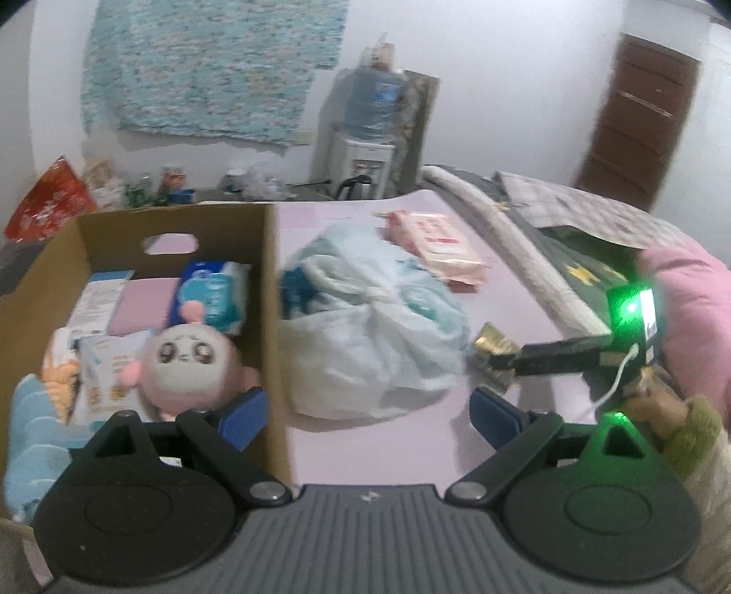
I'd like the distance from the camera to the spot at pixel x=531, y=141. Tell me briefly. The spot at pixel x=531, y=141 has a depth from the camera of 2.166 m.
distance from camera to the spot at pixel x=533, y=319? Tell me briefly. The spot at pixel x=533, y=319 appears at a camera distance of 0.497 m.
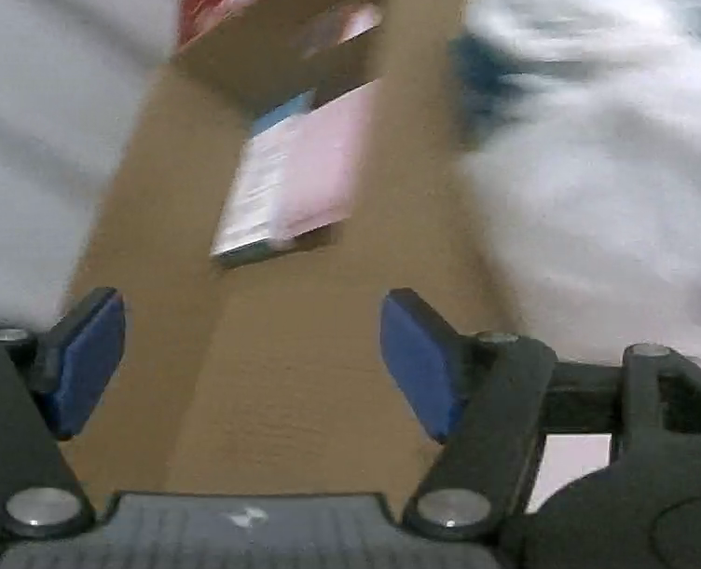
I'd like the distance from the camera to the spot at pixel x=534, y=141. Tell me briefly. The spot at pixel x=534, y=141 has a depth from the camera of 0.274 m.
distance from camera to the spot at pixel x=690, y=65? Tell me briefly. The spot at pixel x=690, y=65 appears at a camera distance of 0.227 m.
